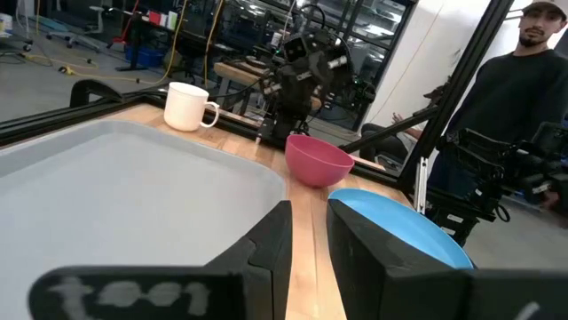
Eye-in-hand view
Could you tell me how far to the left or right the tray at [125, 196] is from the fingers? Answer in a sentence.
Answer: The left/right displacement of the tray at [125, 196] relative to the tool tip is 238 mm to the left.
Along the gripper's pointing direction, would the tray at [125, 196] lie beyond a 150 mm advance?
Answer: yes
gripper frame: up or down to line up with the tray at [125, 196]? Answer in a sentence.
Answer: For pointing at the tray at [125, 196], the required vertical shift in the gripper's frame is down.
